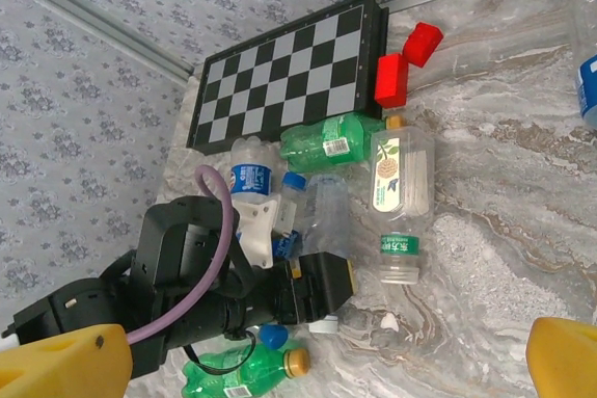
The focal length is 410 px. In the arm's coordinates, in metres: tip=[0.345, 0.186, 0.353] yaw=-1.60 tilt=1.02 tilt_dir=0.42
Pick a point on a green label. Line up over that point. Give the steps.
Green label: at (400, 244)
Spot straight below the gripper: (559, 361)
Offset right in the image ≈ -0.113 m
Offset up in the image ≈ 0.114 m
Image right, in the arm's axes = (cos(yaw), sin(yaw)) = (cos(-1.60), sin(-1.60)) = (-0.029, -1.000)
Image up, in the arm's axes = (-sin(yaw), cos(yaw)) = (1.000, -0.029)
Move = offset right · image right + offset up · image up = -0.113 · (-0.029, -1.000) + 0.114 · (1.000, -0.029) = (0.117, 0.110) m
Goal = tip + move = (0.345, 0.186) + (0.117, 0.110) = (0.462, 0.296) m
Length of the move = √(0.117² + 0.110²) = 0.161 m
Lined up to begin with (within 0.02 m)? 0.161 ≥ 0.02, so no
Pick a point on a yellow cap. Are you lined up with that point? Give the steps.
Yellow cap: at (296, 363)
Spot straight below the gripper: (559, 361)
Offset right in the image ≈ -0.262 m
Offset up in the image ≈ 0.008 m
Image right, in the arm's axes = (cos(yaw), sin(yaw)) = (cos(-1.60), sin(-1.60)) = (-0.029, -1.000)
Image up, in the arm's axes = (-sin(yaw), cos(yaw)) = (1.000, -0.029)
Move = offset right · image right + offset up · image up = -0.262 · (-0.029, -1.000) + 0.008 · (1.000, -0.029) = (0.016, 0.262) m
Goal = tip + move = (0.345, 0.186) + (0.016, 0.262) = (0.361, 0.448) m
Length of the move = √(0.016² + 0.262²) = 0.262 m
Lined up (within 0.02 m)? 0.262 ≥ 0.02, so no
